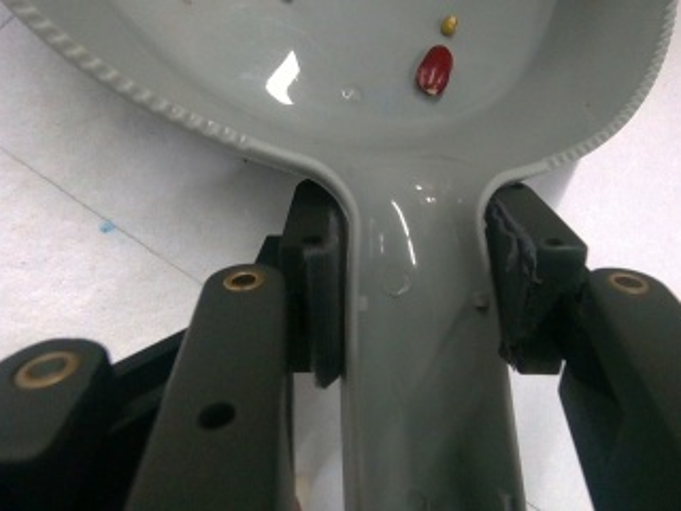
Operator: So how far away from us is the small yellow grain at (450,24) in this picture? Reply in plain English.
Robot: About 12.0 centimetres.
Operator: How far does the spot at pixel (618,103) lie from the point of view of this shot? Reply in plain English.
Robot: 9.5 centimetres or so.
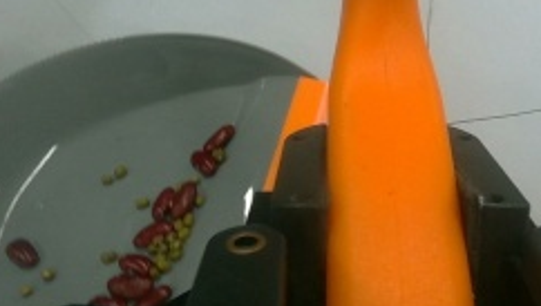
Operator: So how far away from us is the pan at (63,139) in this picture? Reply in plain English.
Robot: About 25.4 centimetres.
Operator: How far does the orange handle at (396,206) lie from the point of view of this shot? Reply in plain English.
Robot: 8.0 centimetres or so.
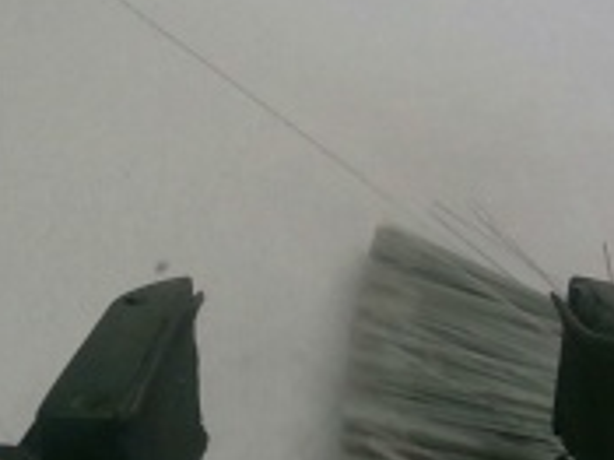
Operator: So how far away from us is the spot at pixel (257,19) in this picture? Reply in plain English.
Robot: About 21.1 centimetres.
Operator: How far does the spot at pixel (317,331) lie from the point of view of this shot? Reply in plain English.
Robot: 15.2 centimetres or so.
